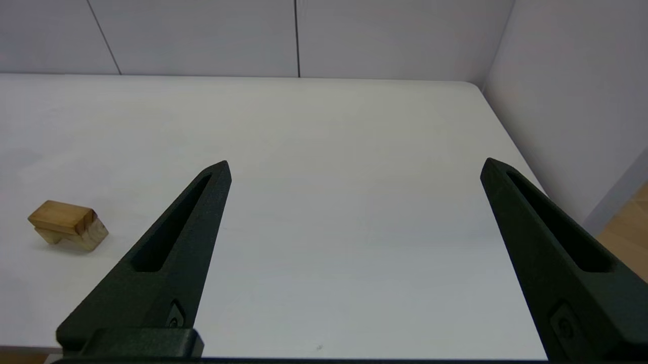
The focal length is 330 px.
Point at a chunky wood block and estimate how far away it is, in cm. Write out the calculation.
Location: (62, 220)
Opposite edges: (65, 238), (72, 204)
Apparent size = √((72 - 65)² + (238 - 204)²) = 35 px
Real size ≈ 3.8 cm
Depth = focal length · real size / apparent size = 330 · 3.8 / 35 = 35.8 cm
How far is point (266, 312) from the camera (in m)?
0.312
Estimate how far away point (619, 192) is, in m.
0.357
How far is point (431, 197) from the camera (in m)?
0.429
